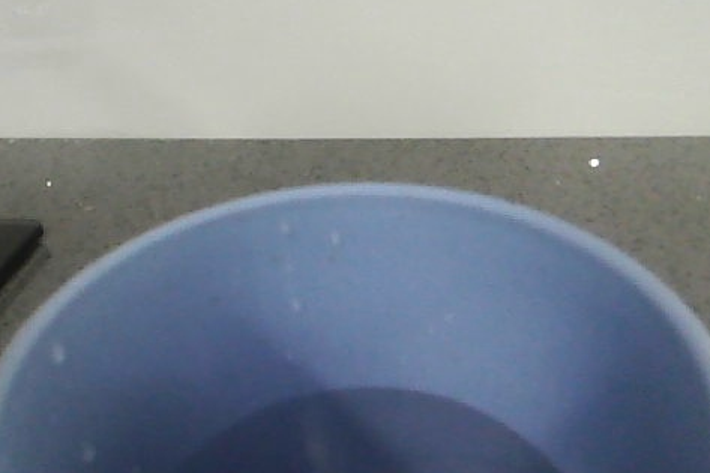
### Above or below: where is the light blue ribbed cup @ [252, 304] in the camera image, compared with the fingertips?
Above

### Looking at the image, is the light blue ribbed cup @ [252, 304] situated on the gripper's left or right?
Left

